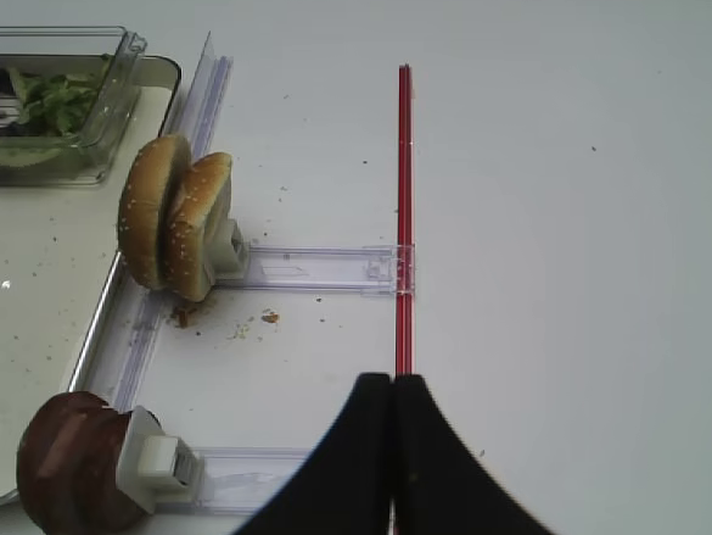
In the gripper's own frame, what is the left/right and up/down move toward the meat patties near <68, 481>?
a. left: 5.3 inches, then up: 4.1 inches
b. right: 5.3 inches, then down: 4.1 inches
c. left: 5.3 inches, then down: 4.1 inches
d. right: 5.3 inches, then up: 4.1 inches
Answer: c
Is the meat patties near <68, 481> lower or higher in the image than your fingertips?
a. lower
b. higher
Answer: a
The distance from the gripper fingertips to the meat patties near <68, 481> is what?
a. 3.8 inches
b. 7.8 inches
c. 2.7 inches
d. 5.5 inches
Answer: b
